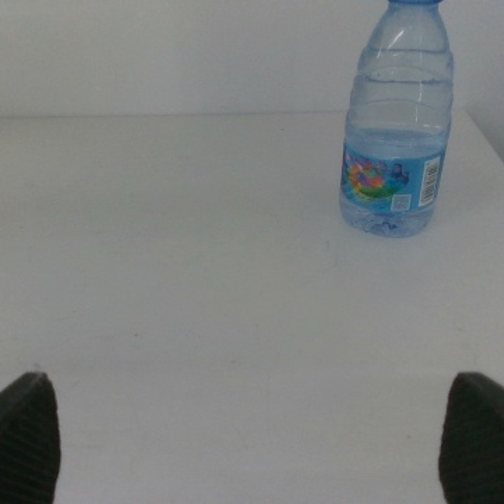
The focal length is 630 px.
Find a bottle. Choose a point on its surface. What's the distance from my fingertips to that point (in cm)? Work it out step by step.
Where the fingertips would meet: pixel (252, 419), depth ≈ 11.9 cm
Bottle: pixel (402, 93), depth ≈ 38.4 cm
Ahead = object depth − fingertip depth = 38.4 − 11.9 = 26.5 cm
Right of the fingertips ≈ 10.6 cm
Down from the fingertips ≈ -12.7 cm
Total distance = √(ahead² + right² + down²) = √(26.5² + 10.6² + (-12.7)²) = 31.2 cm
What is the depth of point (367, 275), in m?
0.405
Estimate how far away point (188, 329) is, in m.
0.367
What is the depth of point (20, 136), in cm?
58.4
